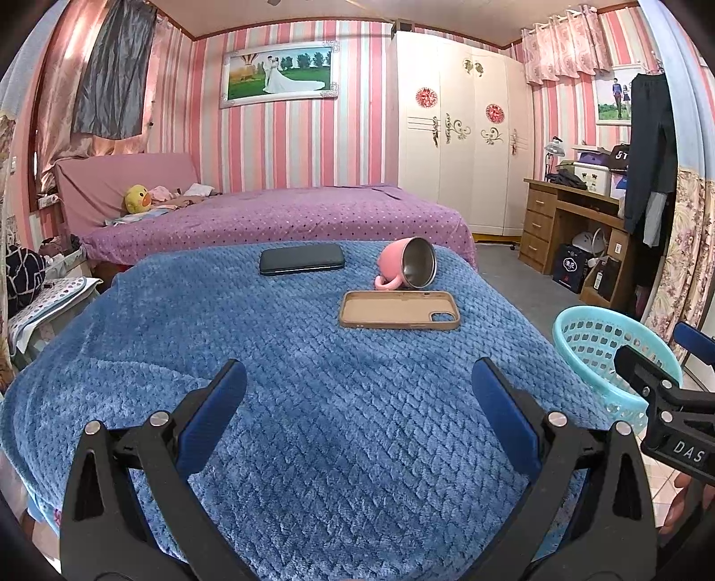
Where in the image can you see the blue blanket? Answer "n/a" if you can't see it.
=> (313,402)
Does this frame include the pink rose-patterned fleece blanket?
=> No.
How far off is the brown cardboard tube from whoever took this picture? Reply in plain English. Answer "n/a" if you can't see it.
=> n/a
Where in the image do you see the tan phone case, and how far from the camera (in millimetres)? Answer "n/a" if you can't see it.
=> (399,309), 354mm
